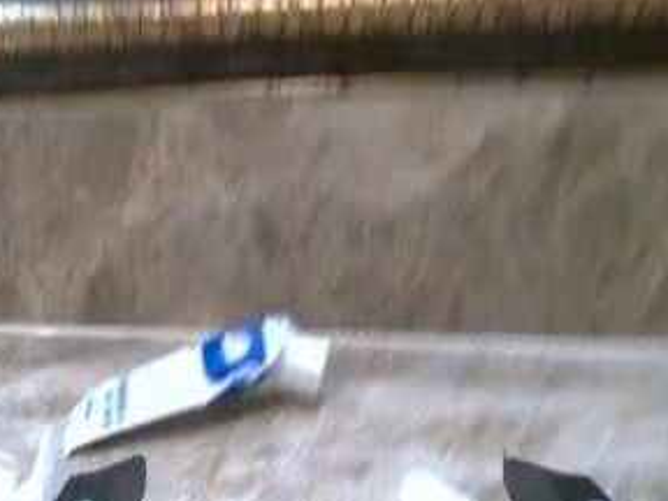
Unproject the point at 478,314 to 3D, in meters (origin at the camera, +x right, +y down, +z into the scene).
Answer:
(0.092, 0.031, 0.495)

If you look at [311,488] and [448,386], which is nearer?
[311,488]

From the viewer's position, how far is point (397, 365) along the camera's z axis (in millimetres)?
478

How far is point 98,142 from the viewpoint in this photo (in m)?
0.512

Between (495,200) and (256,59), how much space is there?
0.542ft

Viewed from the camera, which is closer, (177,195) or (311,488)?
(311,488)

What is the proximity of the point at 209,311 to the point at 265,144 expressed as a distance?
9.9cm

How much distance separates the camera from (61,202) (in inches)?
20.69

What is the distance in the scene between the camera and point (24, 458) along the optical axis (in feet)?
1.349

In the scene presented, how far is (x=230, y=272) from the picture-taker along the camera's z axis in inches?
20.32

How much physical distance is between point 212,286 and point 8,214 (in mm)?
158

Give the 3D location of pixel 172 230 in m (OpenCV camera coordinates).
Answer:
(-0.112, -0.010, 0.517)

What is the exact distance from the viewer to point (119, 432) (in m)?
0.427

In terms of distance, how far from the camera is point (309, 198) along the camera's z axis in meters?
0.497

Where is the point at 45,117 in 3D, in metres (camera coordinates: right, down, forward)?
(-0.203, -0.070, 0.515)

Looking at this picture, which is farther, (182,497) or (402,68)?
(402,68)

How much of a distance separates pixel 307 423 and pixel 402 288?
10.8 cm

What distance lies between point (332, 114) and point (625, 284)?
0.647ft

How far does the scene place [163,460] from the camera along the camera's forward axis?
1.326 feet

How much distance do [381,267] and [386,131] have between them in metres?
0.068

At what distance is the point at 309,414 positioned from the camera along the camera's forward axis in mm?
437
